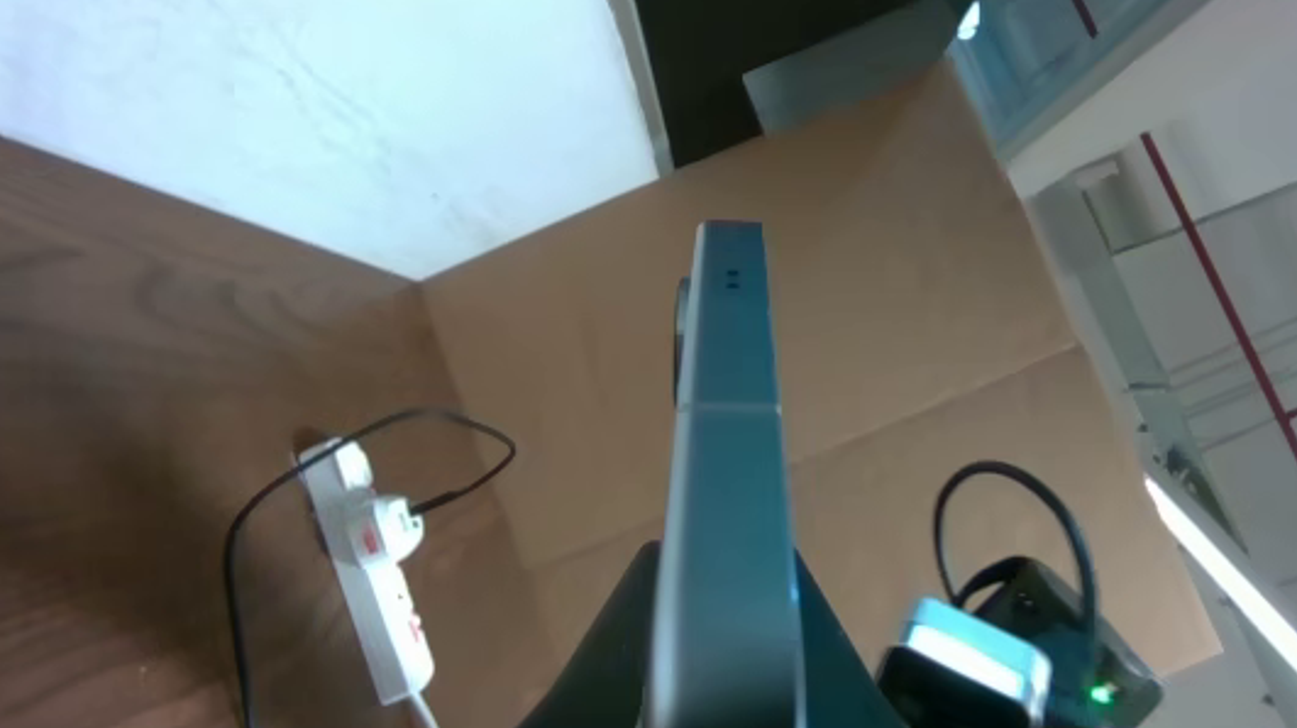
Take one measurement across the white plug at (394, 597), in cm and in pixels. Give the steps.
Physical size ≈ 19.7 cm
Edges: (343, 449), (425, 684)
Apparent size = sqrt((425 - 343)^2 + (684 - 449)^2) = 249 px
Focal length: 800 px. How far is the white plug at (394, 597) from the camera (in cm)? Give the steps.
Distance from the camera = focal length * physical size / apparent size = 800 * 19.7 / 249 = 63.3 cm
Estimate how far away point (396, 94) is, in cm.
59.5
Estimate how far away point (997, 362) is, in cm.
100.6
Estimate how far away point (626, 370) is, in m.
1.048
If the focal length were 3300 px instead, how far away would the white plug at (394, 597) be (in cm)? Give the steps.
Distance from the camera = focal length * physical size / apparent size = 3300 * 19.7 / 249 = 261.1 cm
